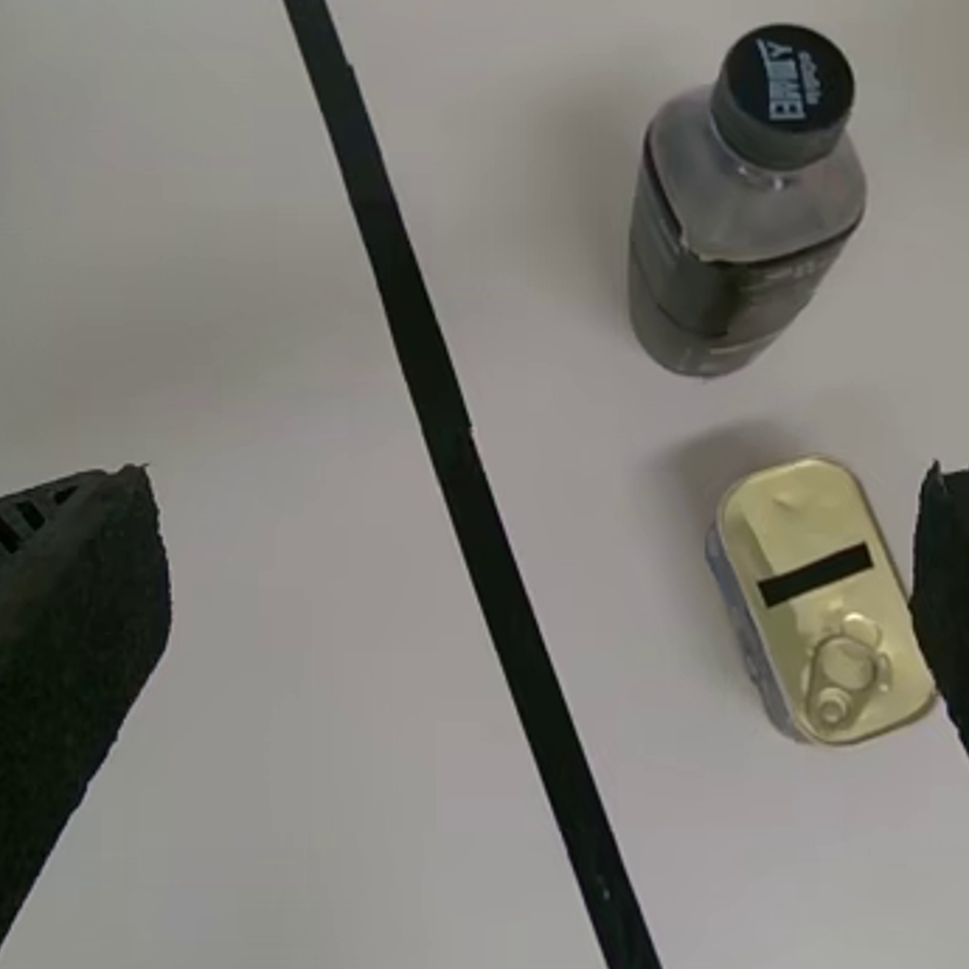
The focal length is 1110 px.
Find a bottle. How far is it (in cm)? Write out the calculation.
Pixel: (731, 248)
Edge pixels: (635, 184), (860, 217)
Span in the image = √((860 − 635)² + (217 − 184)²) = 227 px
Real span ≈ 7.5 cm
Distance = focal length × real span ÷ span in the image = 1110 × 7.5 ÷ 227 = 36.7 cm
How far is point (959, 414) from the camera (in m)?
0.468
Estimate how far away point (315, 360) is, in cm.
45.0
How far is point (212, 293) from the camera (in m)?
0.456
